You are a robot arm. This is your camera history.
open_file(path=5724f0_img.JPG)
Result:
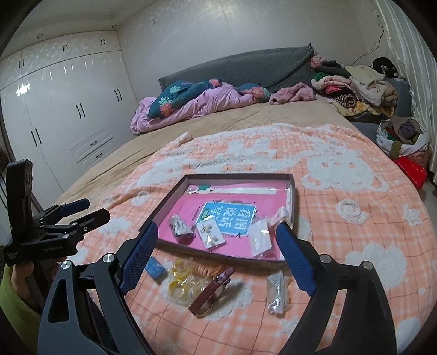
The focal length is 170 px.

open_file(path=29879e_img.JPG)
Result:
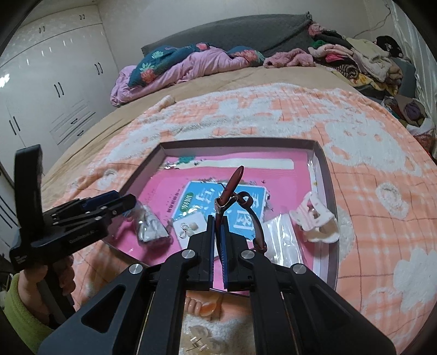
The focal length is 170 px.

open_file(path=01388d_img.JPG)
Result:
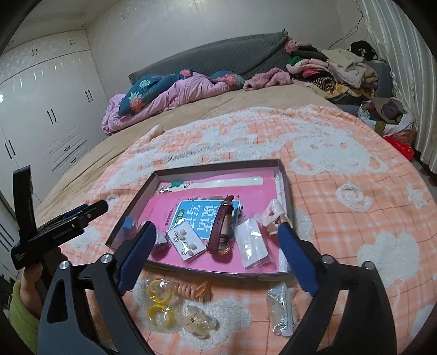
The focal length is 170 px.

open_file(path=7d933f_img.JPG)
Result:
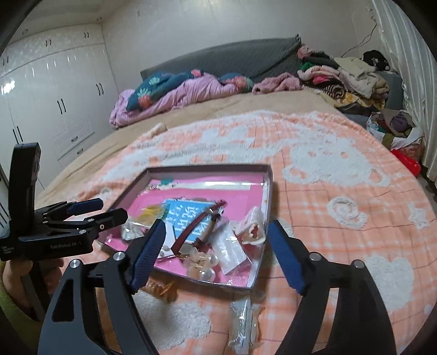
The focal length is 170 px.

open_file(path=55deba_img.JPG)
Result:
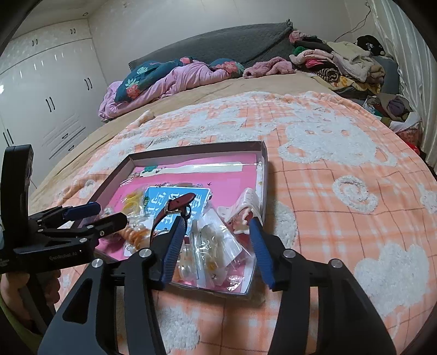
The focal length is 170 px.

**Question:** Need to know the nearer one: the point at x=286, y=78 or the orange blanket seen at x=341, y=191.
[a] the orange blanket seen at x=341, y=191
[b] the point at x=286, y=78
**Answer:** a

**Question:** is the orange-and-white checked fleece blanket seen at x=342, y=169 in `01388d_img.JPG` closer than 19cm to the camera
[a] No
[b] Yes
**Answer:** a

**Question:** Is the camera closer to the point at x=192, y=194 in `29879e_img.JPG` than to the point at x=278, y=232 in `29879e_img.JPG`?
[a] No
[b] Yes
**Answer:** a

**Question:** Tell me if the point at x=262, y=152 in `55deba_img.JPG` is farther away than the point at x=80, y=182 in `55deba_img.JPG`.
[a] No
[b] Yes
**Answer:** a

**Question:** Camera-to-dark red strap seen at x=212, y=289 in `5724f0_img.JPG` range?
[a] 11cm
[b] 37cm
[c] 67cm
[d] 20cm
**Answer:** d

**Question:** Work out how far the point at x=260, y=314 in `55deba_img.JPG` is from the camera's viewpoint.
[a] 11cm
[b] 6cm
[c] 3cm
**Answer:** a

